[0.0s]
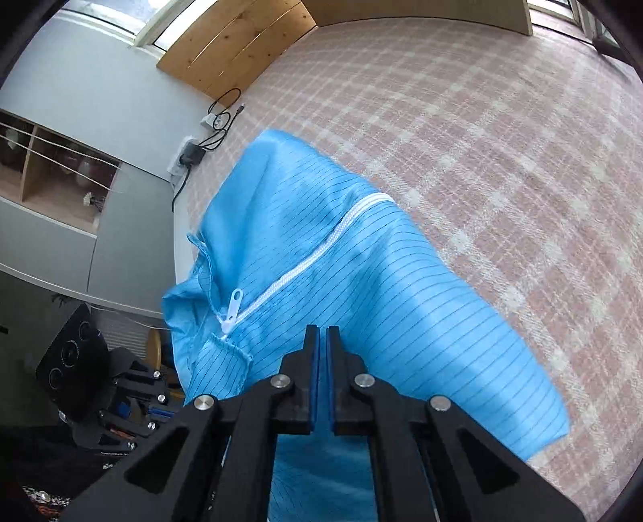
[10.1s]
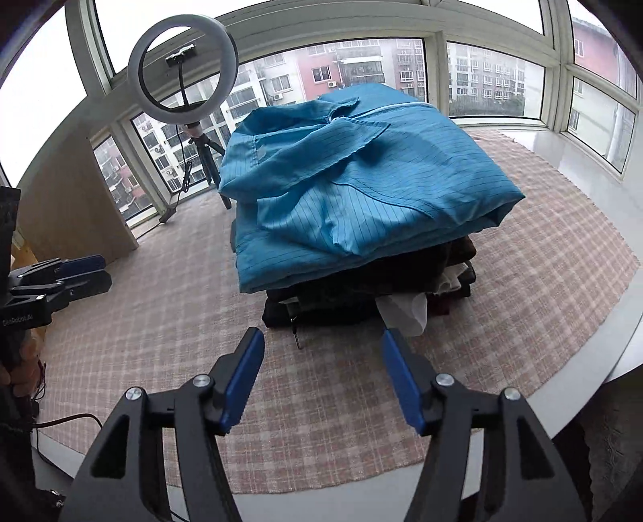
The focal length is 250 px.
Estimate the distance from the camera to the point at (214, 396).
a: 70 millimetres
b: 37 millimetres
a: 70 millimetres
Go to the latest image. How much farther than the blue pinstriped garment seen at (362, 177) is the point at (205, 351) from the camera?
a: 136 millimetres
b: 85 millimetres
a: 136 millimetres
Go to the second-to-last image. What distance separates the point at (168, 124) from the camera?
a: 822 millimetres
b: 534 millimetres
b: 534 millimetres
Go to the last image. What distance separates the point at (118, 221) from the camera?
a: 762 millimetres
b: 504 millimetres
b: 504 millimetres
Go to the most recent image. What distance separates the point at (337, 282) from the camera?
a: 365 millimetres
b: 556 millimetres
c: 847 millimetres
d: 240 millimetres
d: 240 millimetres
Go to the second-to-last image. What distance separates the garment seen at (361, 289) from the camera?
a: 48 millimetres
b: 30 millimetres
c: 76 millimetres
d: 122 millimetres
d: 122 millimetres
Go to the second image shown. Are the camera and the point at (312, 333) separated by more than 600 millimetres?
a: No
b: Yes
a: No
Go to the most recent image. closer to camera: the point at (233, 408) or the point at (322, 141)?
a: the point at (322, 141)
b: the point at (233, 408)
b: the point at (233, 408)
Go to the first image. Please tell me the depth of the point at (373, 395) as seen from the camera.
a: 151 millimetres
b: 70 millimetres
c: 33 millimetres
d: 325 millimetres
b: 70 millimetres
